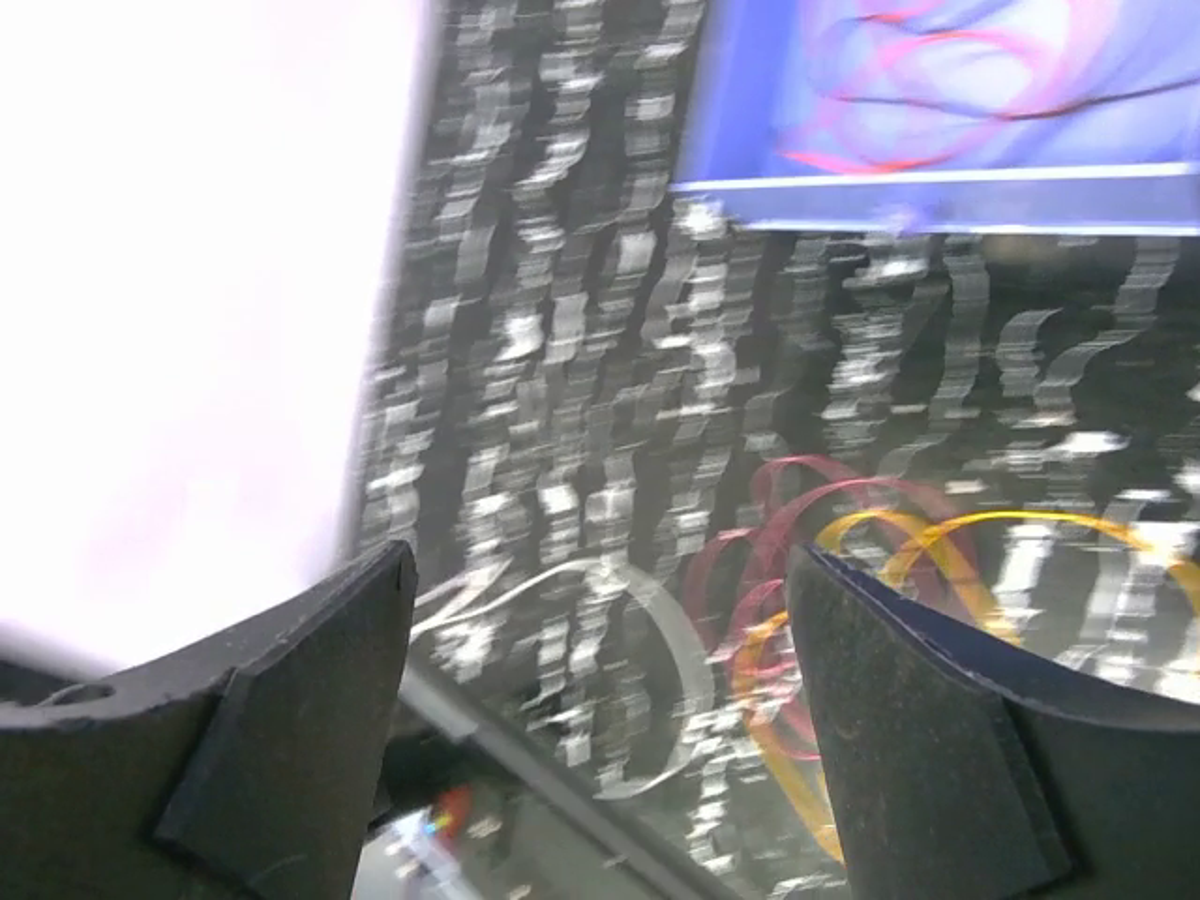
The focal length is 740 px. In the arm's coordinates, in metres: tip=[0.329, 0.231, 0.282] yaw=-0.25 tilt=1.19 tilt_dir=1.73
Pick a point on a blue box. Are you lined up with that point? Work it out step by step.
Blue box: at (906, 117)
Spot straight below the gripper: (1011, 560)
Gap right in the picture ~ -0.027 m
Gap up in the picture ~ 0.231 m
Picture right, in the arm's axes = (cos(yaw), sin(yaw)) = (cos(-0.25), sin(-0.25)) = (0.969, -0.247)
Picture up, in the arm's axes = (-sin(yaw), cos(yaw)) = (0.247, 0.969)
Move = gap right * picture right + gap up * picture up = -0.027 * (0.969, -0.247) + 0.231 * (0.247, 0.969) = (0.031, 0.231) m
Goal = tip + move = (0.329, 0.231) + (0.031, 0.231) = (0.360, 0.462) m
Length of the move = sqrt(0.031**2 + 0.231**2) = 0.233 m
Lined up (within 0.02 m)? 0.233 >= 0.02, so no
